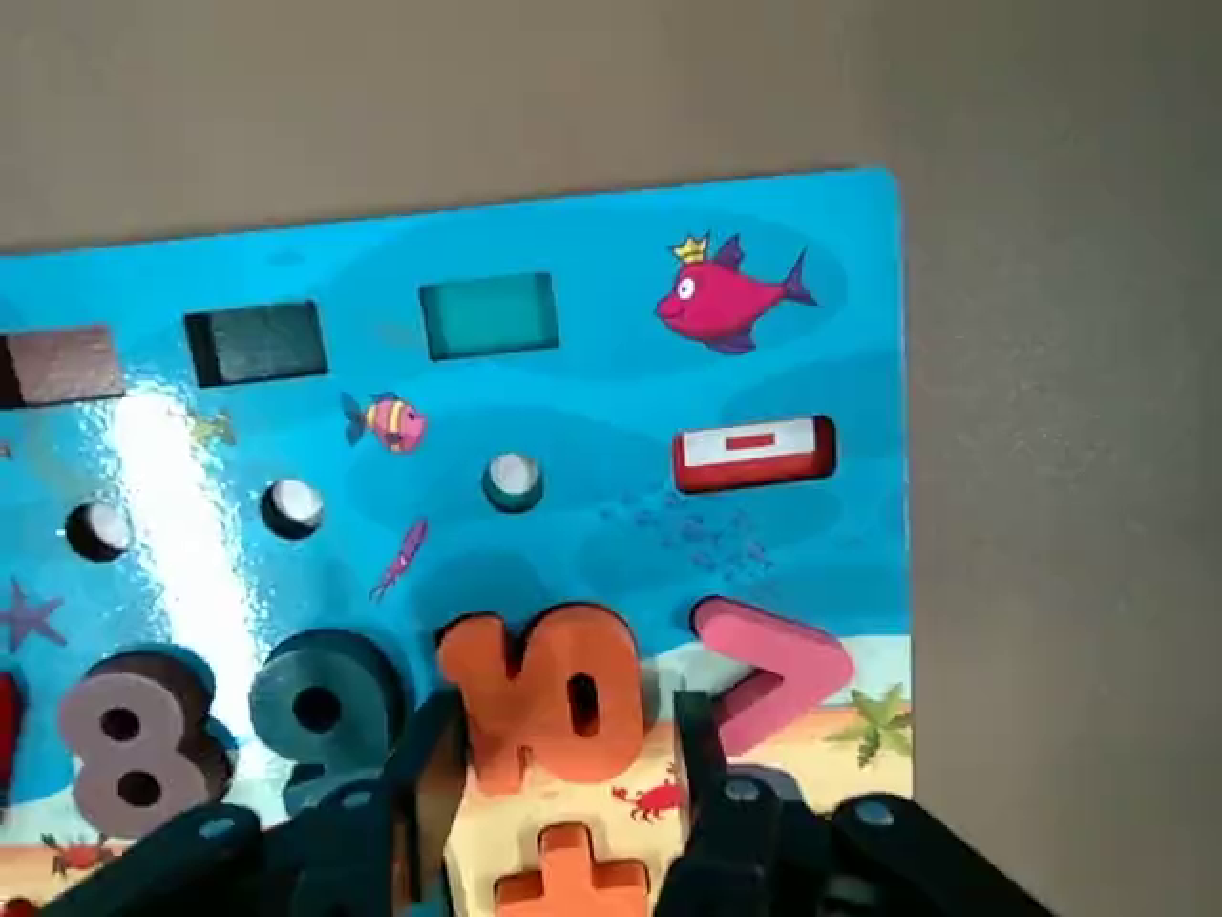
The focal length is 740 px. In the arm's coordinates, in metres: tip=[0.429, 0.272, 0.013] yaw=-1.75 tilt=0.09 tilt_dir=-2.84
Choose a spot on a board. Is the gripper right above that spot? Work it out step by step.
Board: pixel (571, 363)
Spot straight below the gripper: (573, 719)
Gap right in the picture: about 0.001 m
Gap up in the picture: about 0.073 m
Picture right, in the arm's axes = (cos(yaw), sin(yaw)) = (cos(-1.75), sin(-1.75)) = (-0.178, -0.984)
Picture up, in the arm's axes = (-sin(yaw), cos(yaw)) = (0.984, -0.178)
Move = gap right * picture right + gap up * picture up = 0.001 * (-0.178, -0.984) + 0.073 * (0.984, -0.178) = (0.072, -0.014) m
New position = tip + move = (0.429, 0.272) + (0.072, -0.014) = (0.501, 0.258) m
Length of the move = sqrt(0.072^2 + (-0.014)^2) = 0.073 m
Lined up (within 0.02 m)? 0.073 >= 0.02, so no
